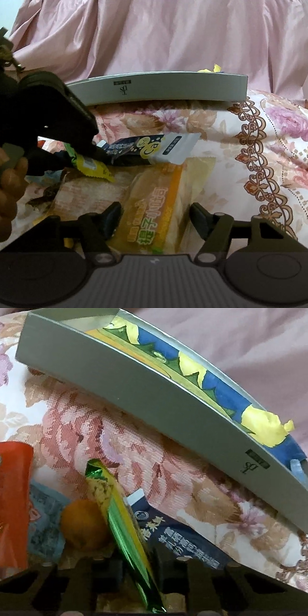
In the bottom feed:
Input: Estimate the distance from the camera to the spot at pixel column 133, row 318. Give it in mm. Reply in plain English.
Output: 310 mm, roughly.
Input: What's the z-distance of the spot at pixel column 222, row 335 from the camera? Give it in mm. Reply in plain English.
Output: 387 mm, roughly.
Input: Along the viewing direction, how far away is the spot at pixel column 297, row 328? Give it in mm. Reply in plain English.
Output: The depth is 325 mm.
